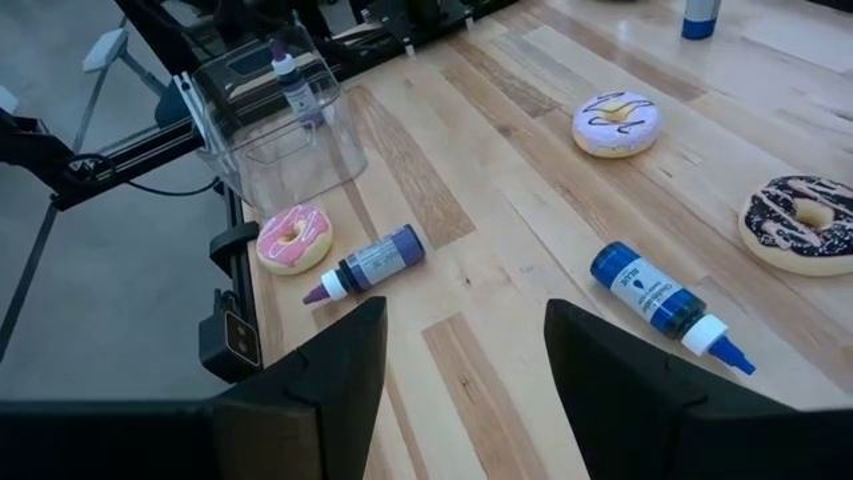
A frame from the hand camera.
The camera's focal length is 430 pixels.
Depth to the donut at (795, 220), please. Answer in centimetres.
approximately 31 centimetres
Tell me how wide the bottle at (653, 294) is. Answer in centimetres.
approximately 3 centimetres
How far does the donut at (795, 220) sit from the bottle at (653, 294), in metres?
approximately 0.12 metres
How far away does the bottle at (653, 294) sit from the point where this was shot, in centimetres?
approximately 30 centimetres
